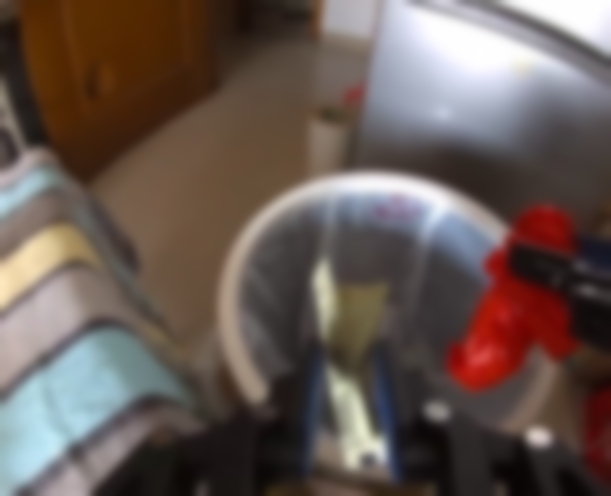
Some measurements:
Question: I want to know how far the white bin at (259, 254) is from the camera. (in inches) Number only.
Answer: 9.6

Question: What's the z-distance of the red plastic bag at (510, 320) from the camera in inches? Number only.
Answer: 5.8

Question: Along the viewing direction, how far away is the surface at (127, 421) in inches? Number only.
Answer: 4.5

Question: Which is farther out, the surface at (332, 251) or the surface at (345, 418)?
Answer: surface at (332, 251)

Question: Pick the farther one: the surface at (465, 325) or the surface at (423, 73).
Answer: surface at (423, 73)

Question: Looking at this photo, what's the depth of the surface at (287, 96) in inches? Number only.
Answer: 56.3

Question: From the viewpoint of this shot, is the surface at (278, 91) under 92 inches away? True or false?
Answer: true

